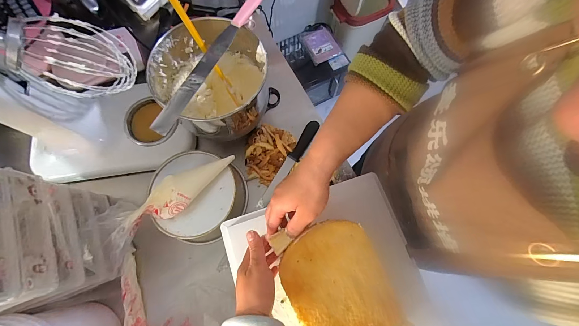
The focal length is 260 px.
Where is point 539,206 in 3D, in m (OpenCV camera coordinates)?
(0.207, 0.036, 0.217)

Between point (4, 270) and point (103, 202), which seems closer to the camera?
point (4, 270)

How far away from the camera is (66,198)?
506 millimetres

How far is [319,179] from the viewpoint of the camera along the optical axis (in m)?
0.333

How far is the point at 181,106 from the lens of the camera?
0.478m

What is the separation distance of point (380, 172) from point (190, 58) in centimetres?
48.5

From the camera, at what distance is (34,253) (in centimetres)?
40.0

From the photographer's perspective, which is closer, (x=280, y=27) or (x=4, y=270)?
(x=4, y=270)

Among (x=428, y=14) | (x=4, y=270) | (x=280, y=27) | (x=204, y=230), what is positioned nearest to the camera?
(x=428, y=14)

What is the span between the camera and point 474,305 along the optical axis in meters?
0.583

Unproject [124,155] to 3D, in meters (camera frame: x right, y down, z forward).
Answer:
(-0.384, -0.016, 0.609)

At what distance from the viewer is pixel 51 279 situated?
1.314 ft

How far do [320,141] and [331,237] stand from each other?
0.148 meters

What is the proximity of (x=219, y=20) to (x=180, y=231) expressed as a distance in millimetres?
432

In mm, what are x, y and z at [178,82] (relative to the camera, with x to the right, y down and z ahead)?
(-253, -184, 596)

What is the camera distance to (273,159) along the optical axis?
2.070ft

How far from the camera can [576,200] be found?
0.203 meters

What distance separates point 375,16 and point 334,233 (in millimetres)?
1188

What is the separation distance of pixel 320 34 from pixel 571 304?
4.259 ft

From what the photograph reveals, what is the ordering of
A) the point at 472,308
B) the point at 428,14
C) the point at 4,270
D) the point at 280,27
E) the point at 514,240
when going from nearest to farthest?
the point at 514,240 → the point at 428,14 → the point at 4,270 → the point at 472,308 → the point at 280,27

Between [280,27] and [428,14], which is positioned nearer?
[428,14]

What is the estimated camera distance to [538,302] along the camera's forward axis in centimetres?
21.8

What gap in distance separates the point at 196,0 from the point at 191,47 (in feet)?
1.259
